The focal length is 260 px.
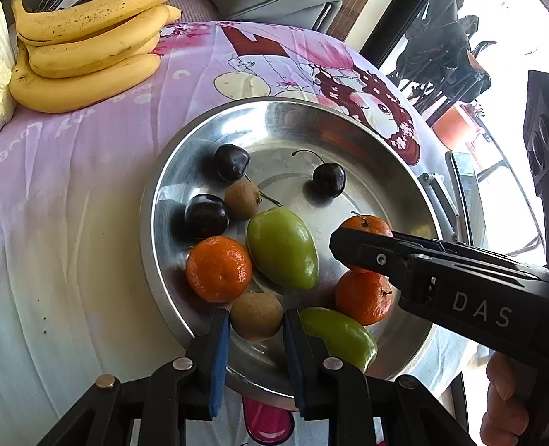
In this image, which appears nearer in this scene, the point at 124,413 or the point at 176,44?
the point at 124,413

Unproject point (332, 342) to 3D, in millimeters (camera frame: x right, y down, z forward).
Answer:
(33, 66, 128)

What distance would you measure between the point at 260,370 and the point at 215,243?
7.5 centimetres

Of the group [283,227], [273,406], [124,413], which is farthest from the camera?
[283,227]

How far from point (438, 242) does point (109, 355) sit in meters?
0.20

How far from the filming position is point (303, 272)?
0.14 meters

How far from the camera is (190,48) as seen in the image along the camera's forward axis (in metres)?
0.26

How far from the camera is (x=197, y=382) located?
2.60 inches

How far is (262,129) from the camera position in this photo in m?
0.20

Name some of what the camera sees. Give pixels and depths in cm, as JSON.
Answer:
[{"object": "green fruit", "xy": [337, 335], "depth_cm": 12.9}, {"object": "printed cloth", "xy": [48, 215], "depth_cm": 12.7}, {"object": "small brown kiwi", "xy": [256, 315], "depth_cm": 11.0}]

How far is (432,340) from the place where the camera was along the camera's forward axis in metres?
0.18

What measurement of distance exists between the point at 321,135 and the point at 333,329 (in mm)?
167

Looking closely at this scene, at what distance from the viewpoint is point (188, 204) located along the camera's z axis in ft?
0.49

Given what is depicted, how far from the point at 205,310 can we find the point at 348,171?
0.568 ft

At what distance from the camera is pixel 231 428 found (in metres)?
0.11

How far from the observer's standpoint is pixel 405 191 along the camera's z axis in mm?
216

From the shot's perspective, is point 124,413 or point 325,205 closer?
point 124,413

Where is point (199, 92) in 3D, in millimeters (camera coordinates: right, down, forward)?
(-69, -128, 213)
